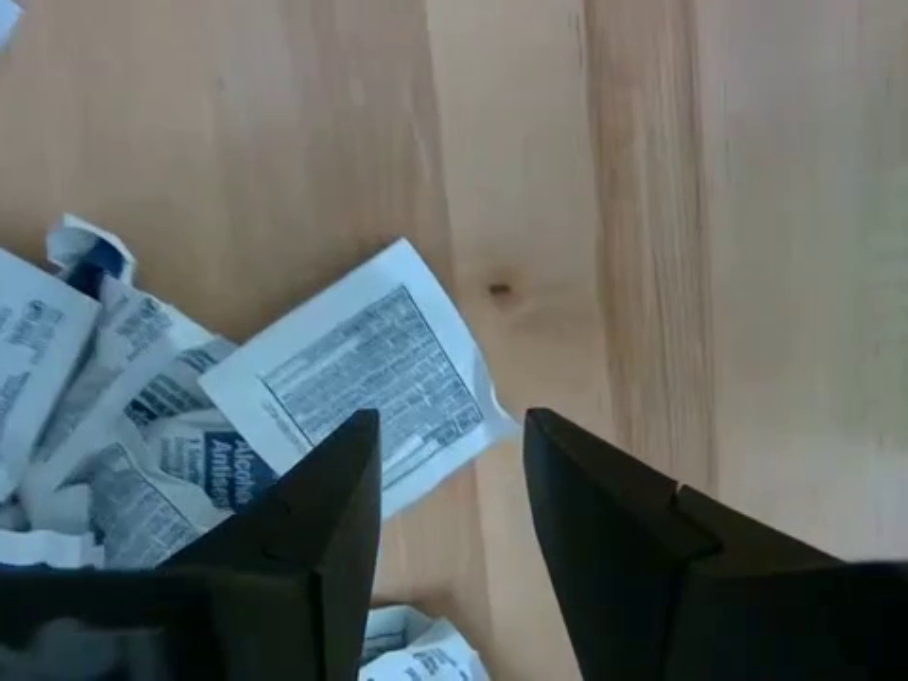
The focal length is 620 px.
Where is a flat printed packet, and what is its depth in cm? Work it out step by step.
Pixel: (367, 375)
Endpoints: (269, 465), (466, 325)
Apparent size = √((466 − 269)² + (465 − 325)²) = 242 px
Physical size ≈ 5.2 cm
Distance = focal length × physical size ÷ apparent size = 620 × 5.2 ÷ 242 = 13.3 cm
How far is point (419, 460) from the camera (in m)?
0.138
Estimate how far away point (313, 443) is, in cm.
13.2
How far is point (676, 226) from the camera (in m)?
0.134
